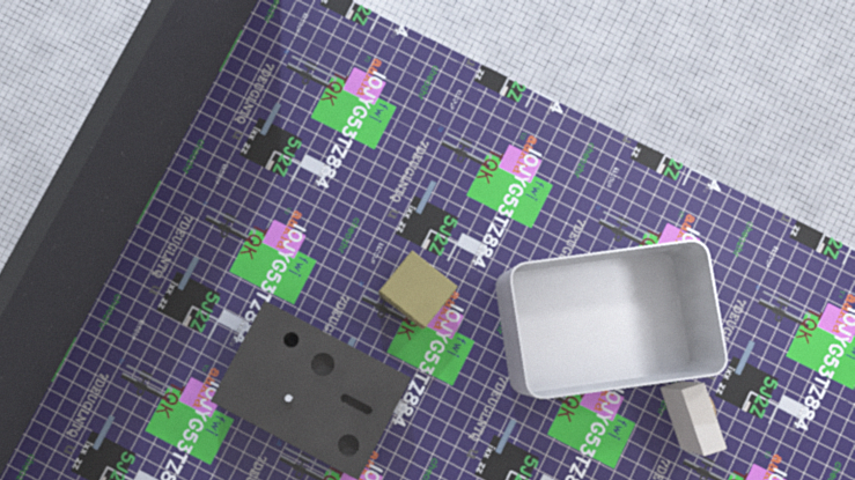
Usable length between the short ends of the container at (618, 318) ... 0.210 m
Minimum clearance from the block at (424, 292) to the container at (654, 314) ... 0.050 m
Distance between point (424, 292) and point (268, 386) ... 0.200 m
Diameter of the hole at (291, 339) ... 0.017 m
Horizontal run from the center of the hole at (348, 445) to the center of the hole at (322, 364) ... 0.091 m
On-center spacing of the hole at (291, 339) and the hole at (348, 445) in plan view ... 0.130 m
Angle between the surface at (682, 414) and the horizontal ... 90°
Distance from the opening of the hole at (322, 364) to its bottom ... 0.010 m
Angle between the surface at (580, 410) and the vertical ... 90°
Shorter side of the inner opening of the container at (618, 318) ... 0.141 m
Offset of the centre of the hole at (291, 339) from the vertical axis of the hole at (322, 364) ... 0.044 m
